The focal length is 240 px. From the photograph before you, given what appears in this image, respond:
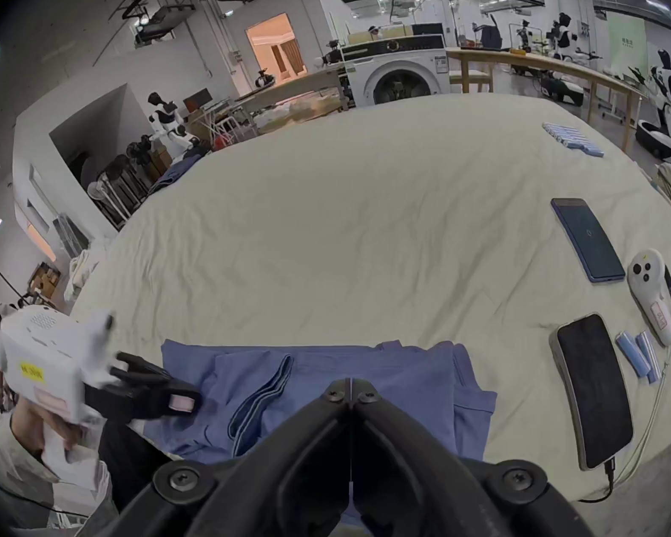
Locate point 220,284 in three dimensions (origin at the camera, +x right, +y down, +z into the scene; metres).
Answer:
(-0.204, 0.027, 0.398)

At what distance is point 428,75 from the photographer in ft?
3.419

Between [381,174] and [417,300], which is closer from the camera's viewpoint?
[417,300]

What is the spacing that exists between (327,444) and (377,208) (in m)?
0.371

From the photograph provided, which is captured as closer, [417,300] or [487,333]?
[487,333]

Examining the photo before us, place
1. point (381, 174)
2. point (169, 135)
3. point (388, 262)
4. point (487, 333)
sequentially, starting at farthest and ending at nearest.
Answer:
point (169, 135) → point (381, 174) → point (388, 262) → point (487, 333)

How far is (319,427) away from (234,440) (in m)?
0.177

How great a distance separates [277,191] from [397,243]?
0.339 m

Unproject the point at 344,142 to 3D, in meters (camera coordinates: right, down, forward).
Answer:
(0.021, -0.357, 0.627)

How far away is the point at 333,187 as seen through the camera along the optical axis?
1.570 ft

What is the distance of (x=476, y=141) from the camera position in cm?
45.4

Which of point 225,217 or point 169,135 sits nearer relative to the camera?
point 225,217

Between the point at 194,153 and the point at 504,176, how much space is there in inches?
161.61

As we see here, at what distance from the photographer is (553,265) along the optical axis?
22.9 cm

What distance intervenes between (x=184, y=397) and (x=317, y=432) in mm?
238

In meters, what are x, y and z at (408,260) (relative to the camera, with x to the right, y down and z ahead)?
(0.098, -0.011, 0.312)

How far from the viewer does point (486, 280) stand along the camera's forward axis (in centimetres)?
25.5

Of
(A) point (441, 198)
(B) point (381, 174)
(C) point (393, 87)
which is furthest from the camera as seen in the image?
(C) point (393, 87)

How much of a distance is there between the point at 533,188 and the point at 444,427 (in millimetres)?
415

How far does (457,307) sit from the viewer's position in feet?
0.820

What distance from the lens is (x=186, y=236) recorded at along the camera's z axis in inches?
21.86

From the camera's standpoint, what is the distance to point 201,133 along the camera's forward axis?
3.730m

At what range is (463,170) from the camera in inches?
15.54
